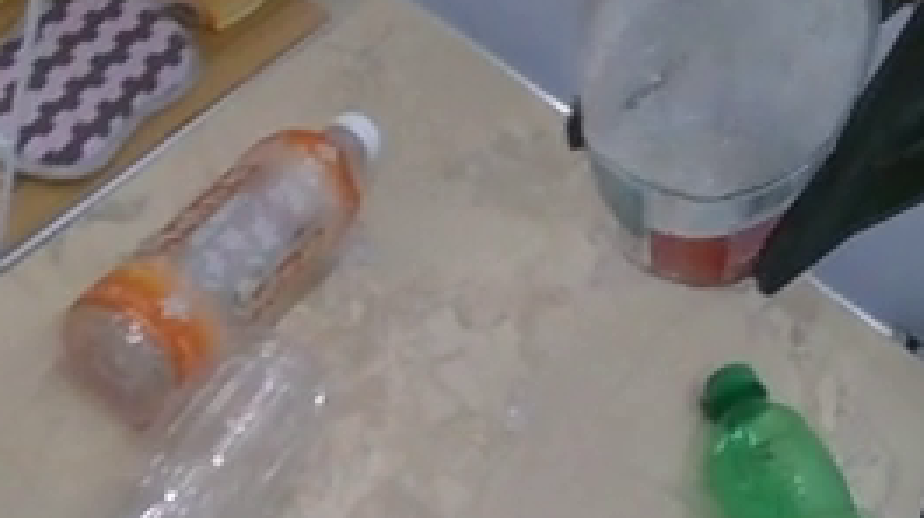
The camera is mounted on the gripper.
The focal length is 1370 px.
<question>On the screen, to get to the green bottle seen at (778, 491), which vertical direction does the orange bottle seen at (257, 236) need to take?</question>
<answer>Down</answer>
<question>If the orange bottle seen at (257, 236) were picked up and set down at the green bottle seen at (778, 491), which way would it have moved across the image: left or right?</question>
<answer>Right</answer>
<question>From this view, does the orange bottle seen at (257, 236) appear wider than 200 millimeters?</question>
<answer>No</answer>
